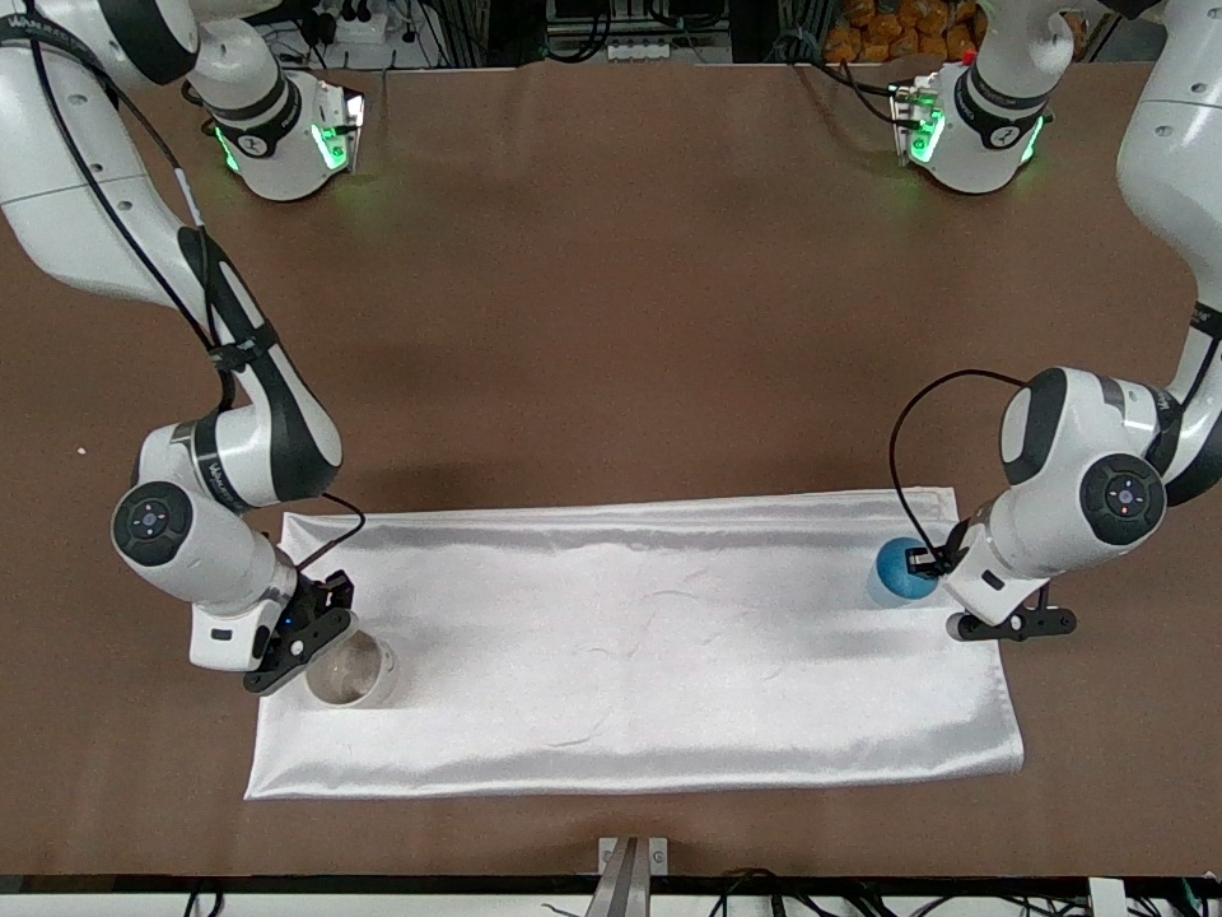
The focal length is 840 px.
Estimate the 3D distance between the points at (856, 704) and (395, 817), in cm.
55.8
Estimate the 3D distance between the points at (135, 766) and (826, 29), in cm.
208.0
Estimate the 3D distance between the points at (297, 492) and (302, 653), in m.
0.170
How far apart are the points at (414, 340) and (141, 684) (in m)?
0.559
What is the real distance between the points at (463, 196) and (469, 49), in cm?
104.4
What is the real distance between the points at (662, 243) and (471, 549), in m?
0.520
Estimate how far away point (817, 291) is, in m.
1.203
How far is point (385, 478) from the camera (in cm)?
112.4
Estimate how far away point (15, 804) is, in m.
0.989
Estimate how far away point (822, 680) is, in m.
1.012
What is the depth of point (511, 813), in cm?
97.5
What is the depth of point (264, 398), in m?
0.738
